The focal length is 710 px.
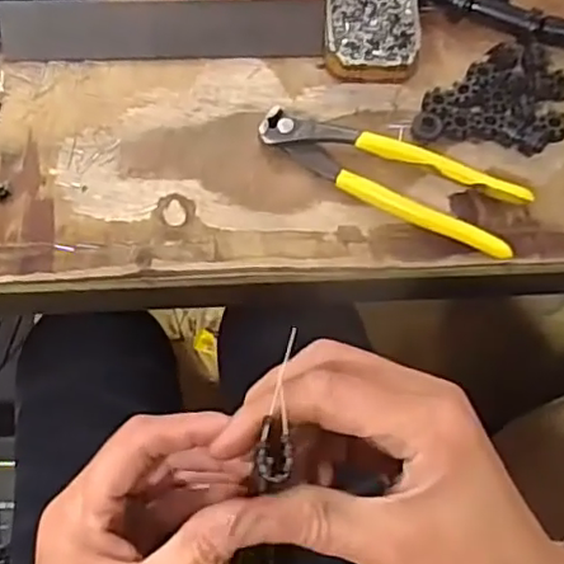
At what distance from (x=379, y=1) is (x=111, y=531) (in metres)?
0.378

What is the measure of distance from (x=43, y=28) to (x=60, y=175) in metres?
0.111

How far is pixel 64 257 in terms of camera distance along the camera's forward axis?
41.3 centimetres

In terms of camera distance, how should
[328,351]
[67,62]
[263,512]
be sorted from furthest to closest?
[67,62], [328,351], [263,512]

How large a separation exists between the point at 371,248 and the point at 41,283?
19.4 centimetres

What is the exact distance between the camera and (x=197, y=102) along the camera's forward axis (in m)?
0.465

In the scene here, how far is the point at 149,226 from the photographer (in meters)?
0.424

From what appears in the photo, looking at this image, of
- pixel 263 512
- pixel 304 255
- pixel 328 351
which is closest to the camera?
pixel 263 512

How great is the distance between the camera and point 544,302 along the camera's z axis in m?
0.985

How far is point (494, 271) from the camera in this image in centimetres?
43.5

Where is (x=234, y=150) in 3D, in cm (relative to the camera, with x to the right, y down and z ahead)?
(-3.1, -8.4, 45.2)

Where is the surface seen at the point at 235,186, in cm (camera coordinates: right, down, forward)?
(-2.9, -6.0, 44.2)

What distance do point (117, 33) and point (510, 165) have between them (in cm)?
27.1

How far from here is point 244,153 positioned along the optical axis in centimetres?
45.1

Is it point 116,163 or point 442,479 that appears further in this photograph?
point 116,163

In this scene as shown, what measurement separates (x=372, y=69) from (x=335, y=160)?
0.068 m

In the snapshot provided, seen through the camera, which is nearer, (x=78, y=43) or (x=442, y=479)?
(x=442, y=479)

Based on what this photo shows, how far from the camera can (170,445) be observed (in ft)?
0.922

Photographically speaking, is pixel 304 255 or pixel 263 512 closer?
pixel 263 512

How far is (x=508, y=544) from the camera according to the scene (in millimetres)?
254

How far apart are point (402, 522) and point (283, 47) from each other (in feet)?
1.113

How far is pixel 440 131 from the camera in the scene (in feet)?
1.497

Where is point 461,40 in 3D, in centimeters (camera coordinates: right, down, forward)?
(12.2, -16.5, 48.9)
